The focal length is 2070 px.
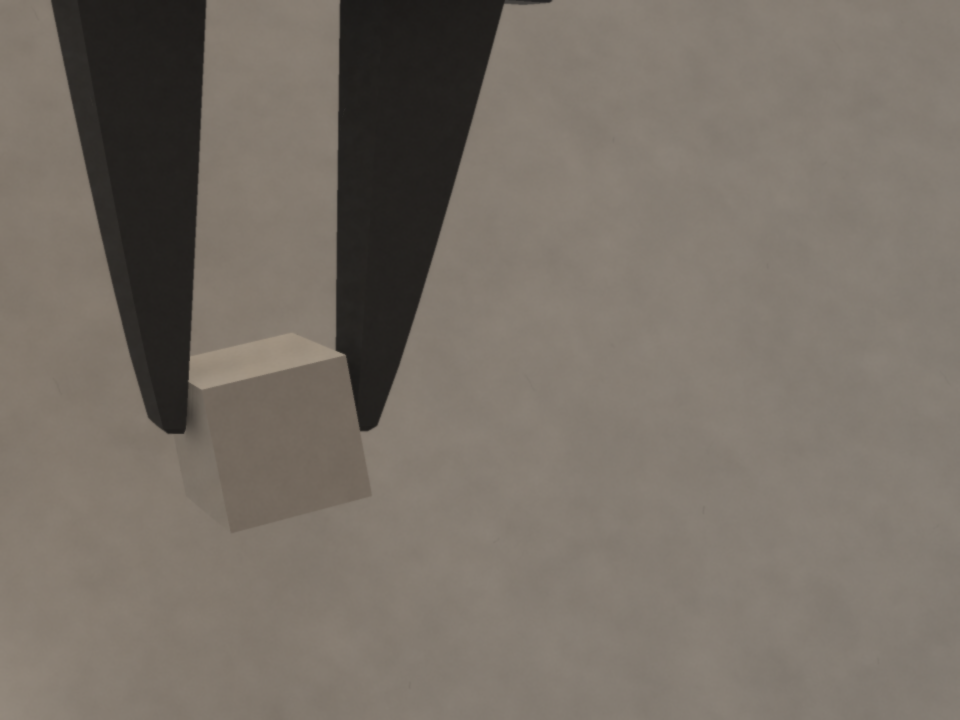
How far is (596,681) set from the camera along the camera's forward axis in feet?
4.411

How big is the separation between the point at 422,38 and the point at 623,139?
128.2 cm

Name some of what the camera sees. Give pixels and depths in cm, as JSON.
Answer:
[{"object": "block", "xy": [271, 433], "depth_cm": 33.4}]

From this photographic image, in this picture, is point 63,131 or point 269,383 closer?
point 269,383

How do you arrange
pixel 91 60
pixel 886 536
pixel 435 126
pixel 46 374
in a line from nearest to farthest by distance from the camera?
pixel 91 60
pixel 435 126
pixel 46 374
pixel 886 536

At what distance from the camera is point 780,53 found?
1.703 metres

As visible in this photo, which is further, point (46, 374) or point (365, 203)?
point (46, 374)

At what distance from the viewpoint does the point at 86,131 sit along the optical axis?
0.336 metres

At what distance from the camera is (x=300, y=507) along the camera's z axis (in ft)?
1.107

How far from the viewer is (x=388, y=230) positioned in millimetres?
344

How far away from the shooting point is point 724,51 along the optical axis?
1.689 m

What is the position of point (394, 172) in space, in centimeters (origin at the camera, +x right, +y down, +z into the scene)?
(-1.4, -3.1, 34.2)

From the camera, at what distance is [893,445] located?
150.8 centimetres

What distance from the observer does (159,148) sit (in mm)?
328

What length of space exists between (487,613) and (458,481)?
0.099 m

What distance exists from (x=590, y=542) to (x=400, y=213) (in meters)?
1.071

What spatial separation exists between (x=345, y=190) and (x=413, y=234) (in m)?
0.017

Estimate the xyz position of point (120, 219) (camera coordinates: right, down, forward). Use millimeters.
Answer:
(-57, -22, 328)
